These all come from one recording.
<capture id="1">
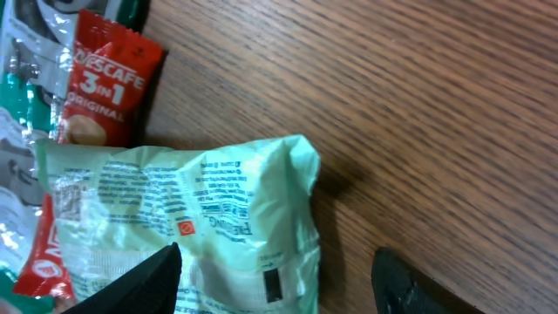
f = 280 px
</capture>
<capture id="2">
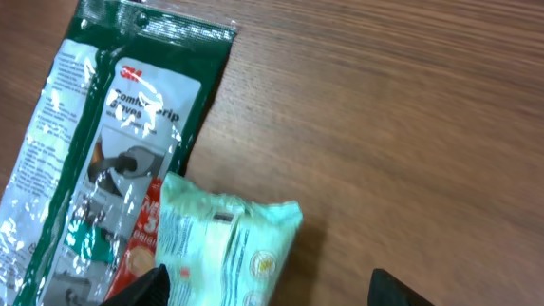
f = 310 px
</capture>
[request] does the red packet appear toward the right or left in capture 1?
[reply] left
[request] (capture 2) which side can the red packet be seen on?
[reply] left
